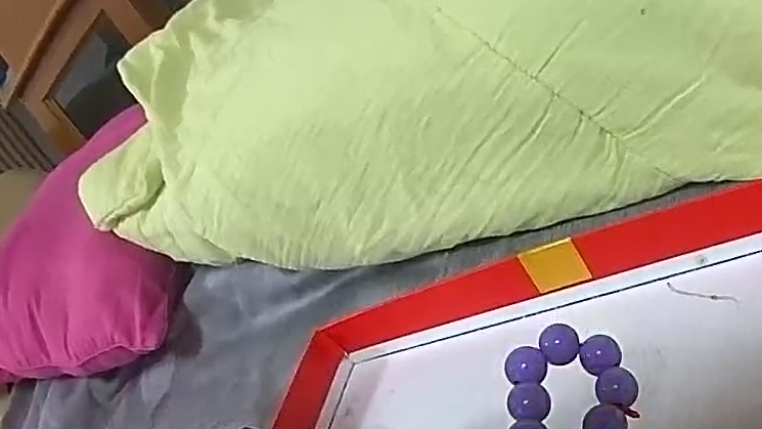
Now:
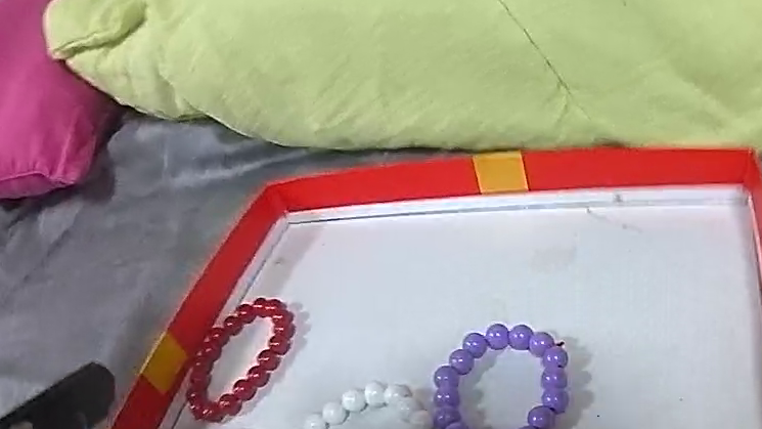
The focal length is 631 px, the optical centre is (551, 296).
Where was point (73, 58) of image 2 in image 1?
[117, 227]
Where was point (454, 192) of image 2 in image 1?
[510, 299]
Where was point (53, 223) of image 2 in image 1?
[153, 386]
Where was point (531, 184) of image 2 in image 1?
[592, 270]
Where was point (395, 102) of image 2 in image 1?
[430, 202]
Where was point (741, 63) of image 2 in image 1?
out of view
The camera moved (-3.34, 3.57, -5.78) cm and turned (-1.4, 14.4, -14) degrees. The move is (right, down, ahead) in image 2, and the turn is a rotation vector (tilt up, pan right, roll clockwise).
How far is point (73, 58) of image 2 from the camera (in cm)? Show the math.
Same point in image 1: (117, 227)
Lens distortion: too large to triangulate
Depth by eye ≈ 40.5 cm
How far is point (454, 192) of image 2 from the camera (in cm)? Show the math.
Same point in image 1: (510, 299)
Lens distortion: small
With the camera's turn undone = (510, 299) rotated by (1.4, -14.4, 14) degrees = (349, 253)
Parallax in x = 349 − 454 = -105 px
Pixels from centre = 349 − 551 = -202 px
Depth = (focal length × move right − pixels from centre × move ahead) / parallax = (631 × (-3.34) − (-202) × (-5.78)) / (-105) = (-2107.54 − 1167.56) / (-105) = -3275.1 / (-105) = 31.2 cm
